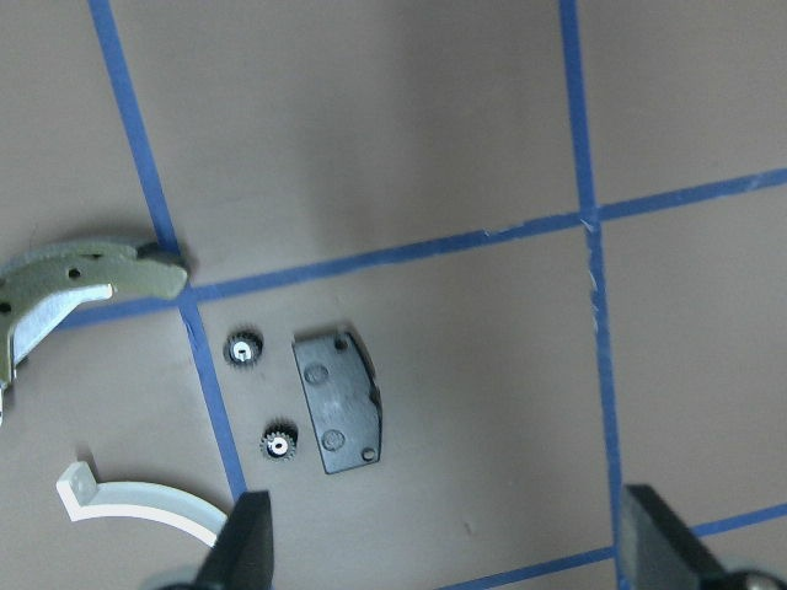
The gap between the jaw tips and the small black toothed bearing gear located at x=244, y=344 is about 24 centimetres.
